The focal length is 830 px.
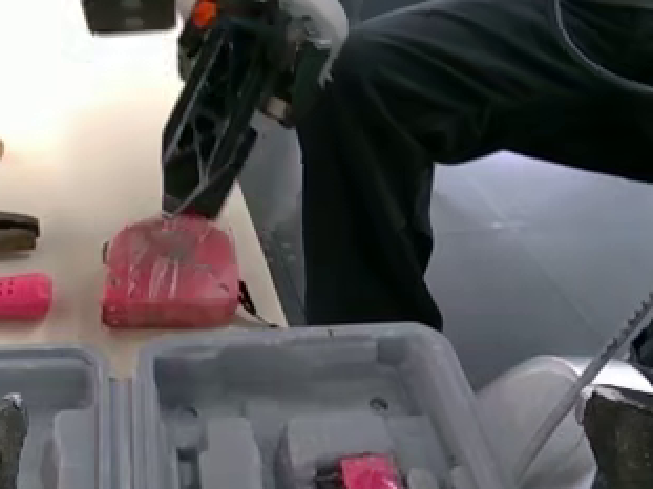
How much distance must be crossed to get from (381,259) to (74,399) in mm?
830

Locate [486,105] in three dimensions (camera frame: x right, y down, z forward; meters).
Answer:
(0.190, -0.165, 1.058)

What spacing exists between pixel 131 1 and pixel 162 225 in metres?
0.097

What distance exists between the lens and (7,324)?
1.062 ft

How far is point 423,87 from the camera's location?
1.029 m

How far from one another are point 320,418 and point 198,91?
14.3cm

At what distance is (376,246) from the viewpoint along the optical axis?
1083mm

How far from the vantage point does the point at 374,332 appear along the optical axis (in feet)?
1.009

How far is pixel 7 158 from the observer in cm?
43.2

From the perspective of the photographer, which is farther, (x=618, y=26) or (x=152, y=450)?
(x=618, y=26)

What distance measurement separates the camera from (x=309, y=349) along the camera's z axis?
30.0cm

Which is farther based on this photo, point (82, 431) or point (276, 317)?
point (276, 317)

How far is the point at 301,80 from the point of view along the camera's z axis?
0.356 metres

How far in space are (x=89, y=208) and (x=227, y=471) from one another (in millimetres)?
189

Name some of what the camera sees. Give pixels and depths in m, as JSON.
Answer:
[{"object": "seated person", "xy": [481, 76], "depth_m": 1.045}]

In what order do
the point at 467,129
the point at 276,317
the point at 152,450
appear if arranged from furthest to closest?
1. the point at 467,129
2. the point at 276,317
3. the point at 152,450

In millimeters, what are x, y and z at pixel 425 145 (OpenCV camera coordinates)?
(119, -120, 1067)

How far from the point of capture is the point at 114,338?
32.1cm
